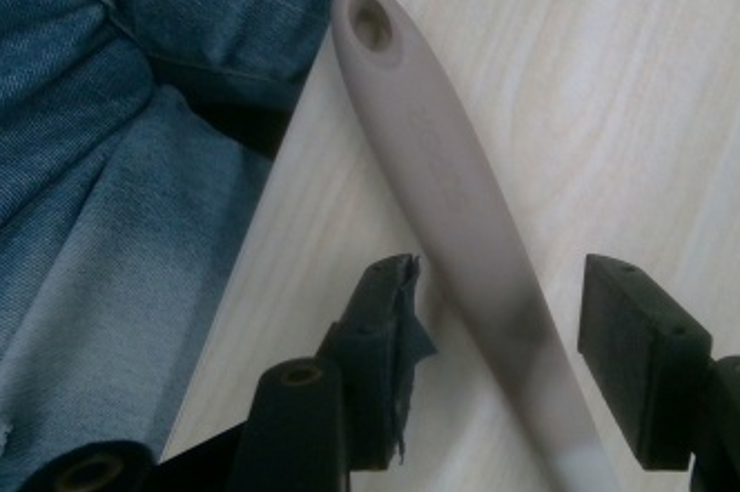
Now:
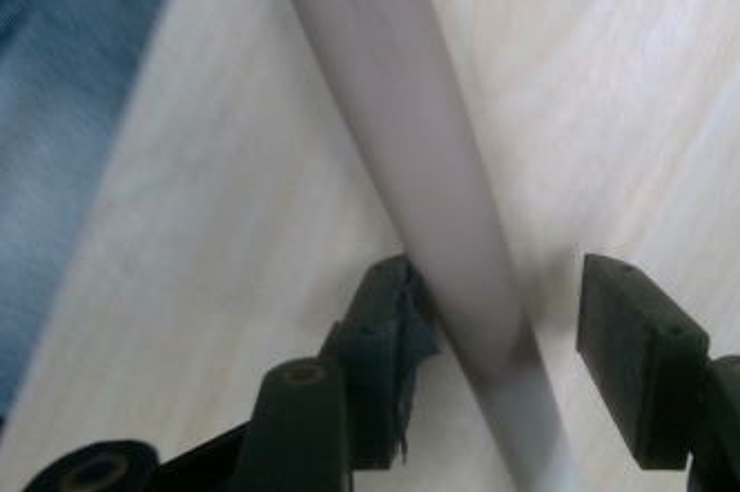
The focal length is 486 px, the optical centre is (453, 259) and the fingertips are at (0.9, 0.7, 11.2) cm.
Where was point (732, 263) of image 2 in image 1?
[735, 325]
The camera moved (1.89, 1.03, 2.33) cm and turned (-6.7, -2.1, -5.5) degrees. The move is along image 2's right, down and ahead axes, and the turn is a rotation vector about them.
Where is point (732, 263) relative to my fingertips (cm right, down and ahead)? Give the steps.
In image 1: (735, 325)
Lens distortion: small
With the camera's turn undone = (735, 325) rotated by (6.7, 2.1, 5.5) degrees = (751, 296)
Parallax in y = 296 − 263 = 33 px
Pixels from centre = 296 − 259 = 37 px
Depth = (focal length × move down − pixels from centre × move ahead) / parallax = (486 × 1.03 − 37 × 2.33) / 33 = (500.58 − 86.21) / 33 = 414.37 / 33 = 12.6 cm
Right of the camera = (x − centre x) × depth / focal length = (732 − 453) × 12.6 / 486 = 7.2 cm
Down from the camera = (y − centre y) × depth / focal length = (263 − 259) × 12.6 / 486 = 0.1 cm
From the fingertips = (right, down, depth) − fingertips = (7.2, 0.1, 12.6) − (0.9, 0.7, 11.2) = (6.3, -0.6, 1.4) cm
Between the fingers? no
